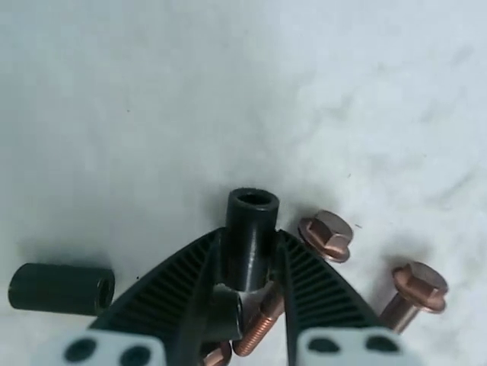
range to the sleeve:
4.4 inches.
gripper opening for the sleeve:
0.6 inches.
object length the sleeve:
1.4 inches.
